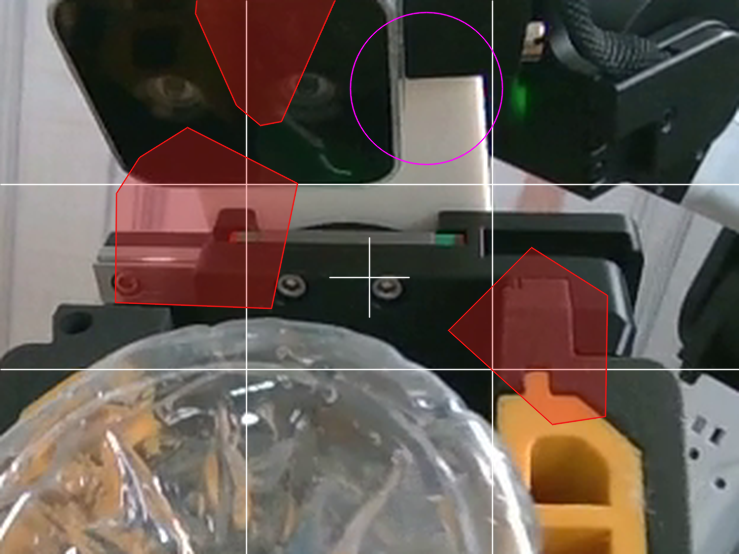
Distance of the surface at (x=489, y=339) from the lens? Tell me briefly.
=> Depth: 156 mm.
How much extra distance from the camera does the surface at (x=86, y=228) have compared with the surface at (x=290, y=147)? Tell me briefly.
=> Roughly 579 mm farther from the camera.
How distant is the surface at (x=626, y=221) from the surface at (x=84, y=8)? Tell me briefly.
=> Approximately 99 mm.
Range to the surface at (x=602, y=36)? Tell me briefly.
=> Approximately 239 mm.
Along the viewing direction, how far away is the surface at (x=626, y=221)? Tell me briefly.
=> The surface at (x=626, y=221) sits about 166 mm away.
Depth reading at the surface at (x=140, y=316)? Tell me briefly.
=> Approximately 159 mm.
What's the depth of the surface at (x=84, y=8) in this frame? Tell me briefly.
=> Approximately 109 mm.
